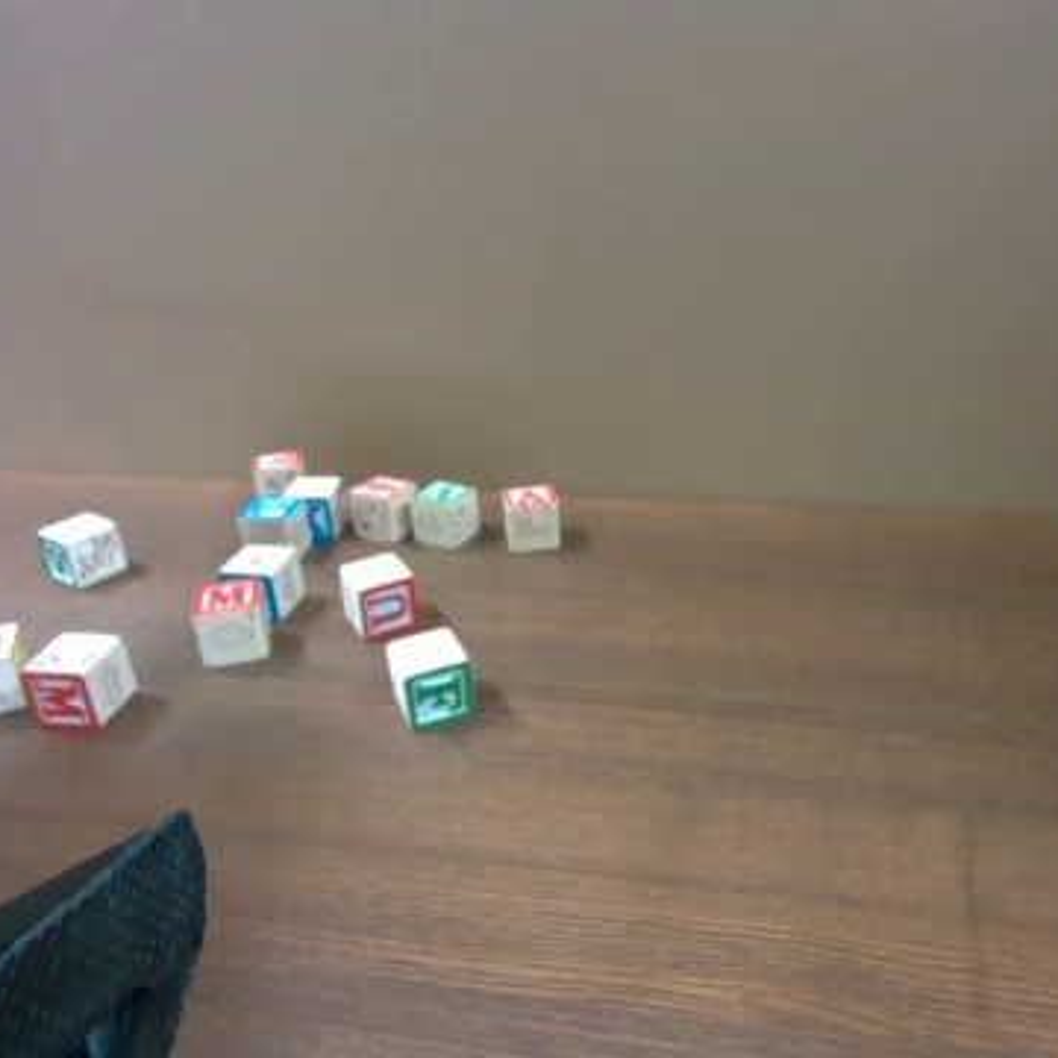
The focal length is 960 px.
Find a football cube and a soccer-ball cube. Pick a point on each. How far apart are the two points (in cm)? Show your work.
Football cube: pixel (374, 577), depth ≈ 47.9 cm
Soccer-ball cube: pixel (80, 545), depth ≈ 52.2 cm
Difference across the image ≈ 17.7 cm
Depth difference = 52.2 - 47.9 = 4.3 cm
Straight-line distance = √(difference across the image² + depth difference²) = √(17.7² + 4.3²) = 18.2 cm
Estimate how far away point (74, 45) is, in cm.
55.8
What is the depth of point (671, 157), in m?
0.548
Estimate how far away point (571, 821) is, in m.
0.365
